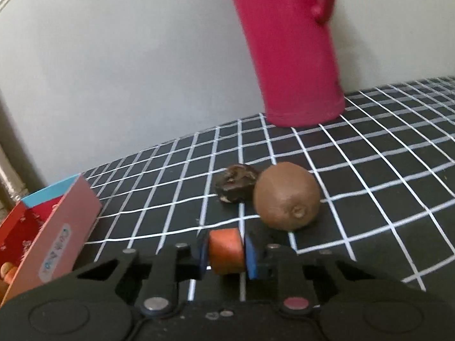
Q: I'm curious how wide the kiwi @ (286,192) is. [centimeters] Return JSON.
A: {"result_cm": 4.9}
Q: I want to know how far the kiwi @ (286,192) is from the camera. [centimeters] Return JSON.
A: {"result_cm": 15.9}
